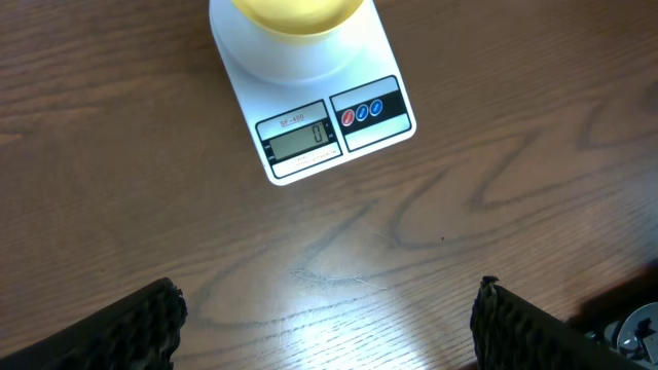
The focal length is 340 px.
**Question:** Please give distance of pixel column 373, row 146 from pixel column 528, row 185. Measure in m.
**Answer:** About 0.175 meters.

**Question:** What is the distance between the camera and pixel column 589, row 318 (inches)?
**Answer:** It's 13.9 inches away.

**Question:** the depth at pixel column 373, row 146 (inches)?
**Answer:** I'd say 12.6 inches.

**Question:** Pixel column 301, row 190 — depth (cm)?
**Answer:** Pixel column 301, row 190 sits about 32.7 centimeters away.

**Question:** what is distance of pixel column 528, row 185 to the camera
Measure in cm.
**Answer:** Roughly 35.1 centimeters.

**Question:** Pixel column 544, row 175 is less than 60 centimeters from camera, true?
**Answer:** yes

